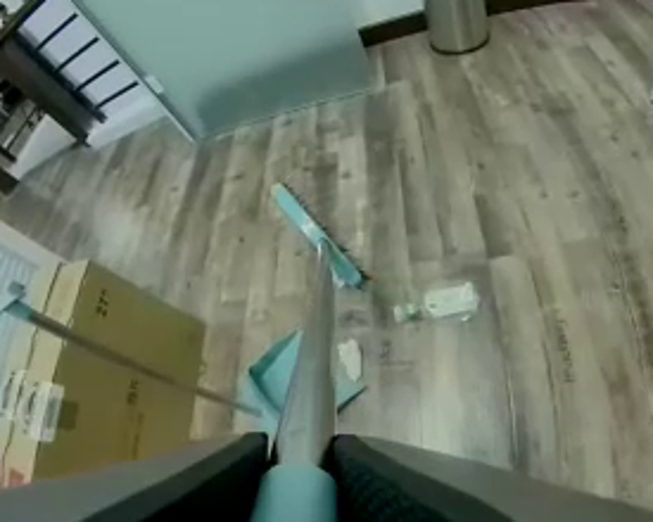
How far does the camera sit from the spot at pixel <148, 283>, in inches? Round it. Roughly 50 inches
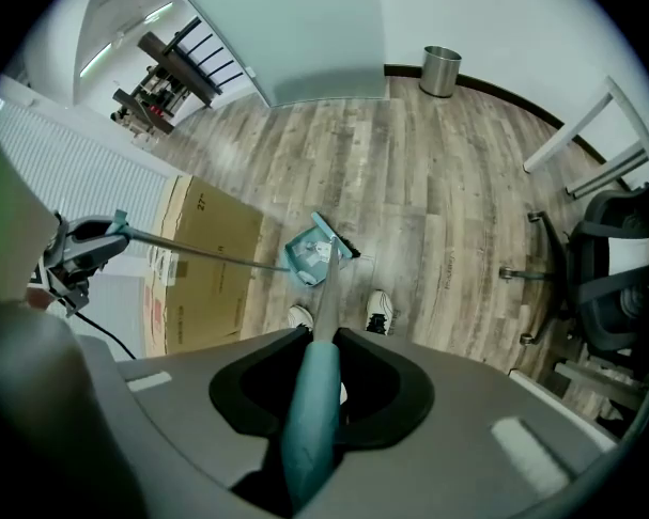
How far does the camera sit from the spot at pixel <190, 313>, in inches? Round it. Roughly 21 inches
